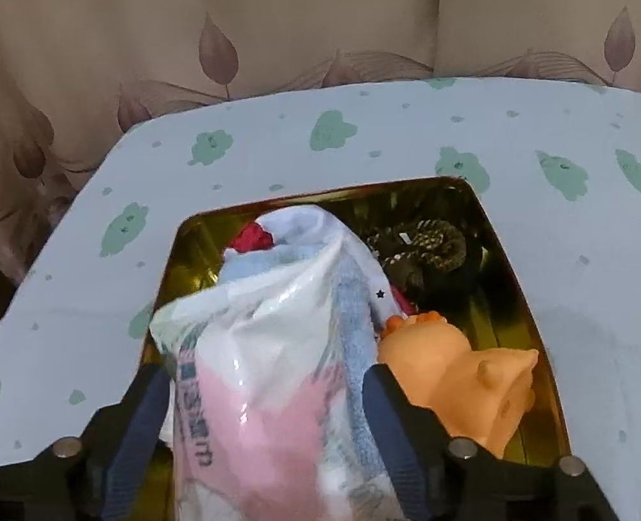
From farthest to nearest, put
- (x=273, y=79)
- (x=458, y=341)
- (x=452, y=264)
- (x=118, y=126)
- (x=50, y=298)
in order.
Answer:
(x=118, y=126) > (x=273, y=79) > (x=50, y=298) > (x=452, y=264) > (x=458, y=341)

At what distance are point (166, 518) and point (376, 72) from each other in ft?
1.49

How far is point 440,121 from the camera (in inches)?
13.79

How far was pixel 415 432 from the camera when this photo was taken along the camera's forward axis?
0.275ft

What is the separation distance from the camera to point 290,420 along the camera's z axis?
110 mm

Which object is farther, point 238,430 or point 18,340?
point 18,340

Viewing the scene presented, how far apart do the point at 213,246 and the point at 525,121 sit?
318 mm

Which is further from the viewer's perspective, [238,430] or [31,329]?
[31,329]

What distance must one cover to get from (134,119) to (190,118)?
11.4 cm

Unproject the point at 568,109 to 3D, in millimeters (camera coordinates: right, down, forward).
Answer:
(276, -160, 343)

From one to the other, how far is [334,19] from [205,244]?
0.30 m

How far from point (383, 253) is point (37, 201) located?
2.055 ft

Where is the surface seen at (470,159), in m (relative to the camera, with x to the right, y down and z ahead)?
(0.128, -0.084, 0.308)

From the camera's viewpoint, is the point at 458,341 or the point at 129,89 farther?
the point at 129,89

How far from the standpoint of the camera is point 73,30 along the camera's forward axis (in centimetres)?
34.6

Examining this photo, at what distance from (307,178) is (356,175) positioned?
0.135 feet

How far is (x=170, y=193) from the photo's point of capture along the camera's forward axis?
1.117ft

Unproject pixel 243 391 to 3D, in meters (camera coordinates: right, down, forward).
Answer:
(-0.022, 0.039, 0.110)

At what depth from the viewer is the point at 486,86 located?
384 mm

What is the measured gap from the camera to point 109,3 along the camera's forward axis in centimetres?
33.9

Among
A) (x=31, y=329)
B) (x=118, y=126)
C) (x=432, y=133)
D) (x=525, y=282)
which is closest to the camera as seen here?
(x=525, y=282)

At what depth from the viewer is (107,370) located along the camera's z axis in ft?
0.71

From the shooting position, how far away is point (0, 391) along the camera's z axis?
208 millimetres
